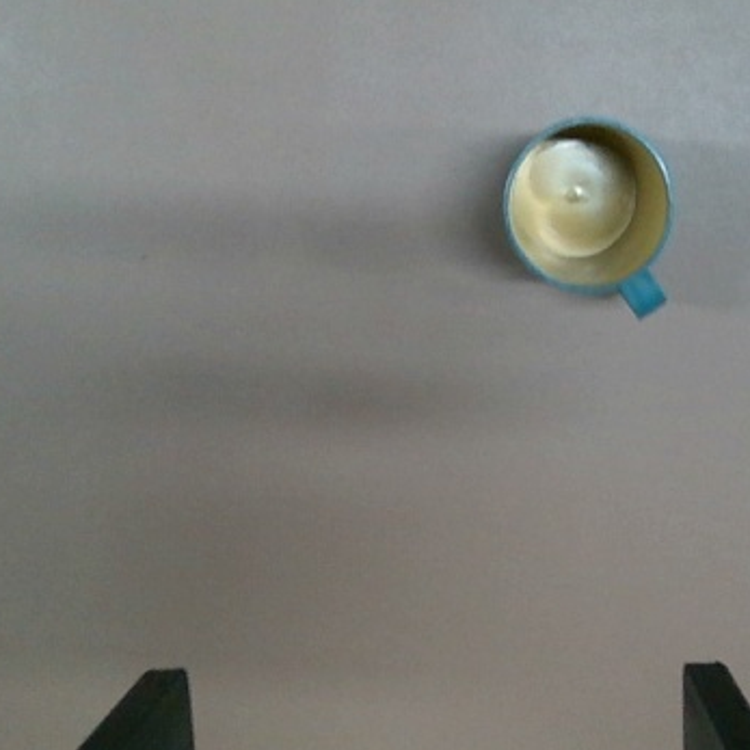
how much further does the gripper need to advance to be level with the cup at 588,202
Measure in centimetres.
The gripper's remaining advance to be level with the cup at 588,202 is 33.9 cm.

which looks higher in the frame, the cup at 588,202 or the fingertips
The cup at 588,202 is higher in the frame.

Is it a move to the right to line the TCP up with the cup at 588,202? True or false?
true

